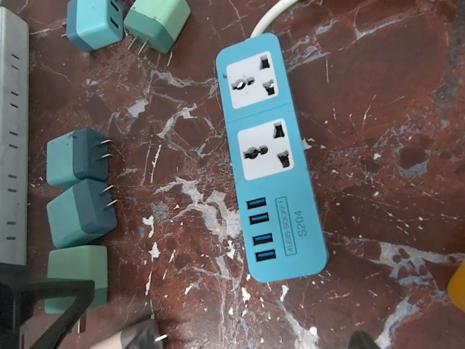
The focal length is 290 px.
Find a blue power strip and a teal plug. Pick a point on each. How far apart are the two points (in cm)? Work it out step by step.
Blue power strip: at (285, 245), depth ≈ 17.7 cm
Teal plug: at (82, 217), depth ≈ 22.9 cm
Difference in the image plane ≈ 15.6 cm
Depth difference = 22.9 − 17.7 = 5.2 cm
Straight-line distance = √(difference in the image plane² + depth difference²) = √(15.6² + 5.2²) = 16.4 cm
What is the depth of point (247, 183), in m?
0.192
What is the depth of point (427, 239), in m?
0.184
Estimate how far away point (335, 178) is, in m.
0.206
